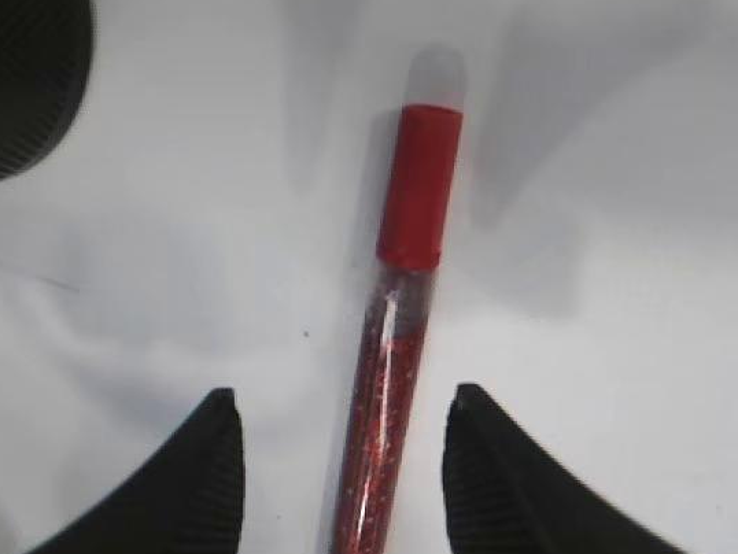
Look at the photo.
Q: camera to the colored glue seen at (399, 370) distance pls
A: Approximately 15.3 cm.
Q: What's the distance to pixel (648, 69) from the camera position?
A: The depth is 13.1 cm.
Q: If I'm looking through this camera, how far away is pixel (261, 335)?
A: 16.8 cm from the camera.
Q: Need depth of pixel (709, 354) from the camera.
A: 14.8 cm or so.
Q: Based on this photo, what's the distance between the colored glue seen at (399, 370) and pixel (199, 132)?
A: ~7.1 cm
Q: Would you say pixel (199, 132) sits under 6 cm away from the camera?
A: No.
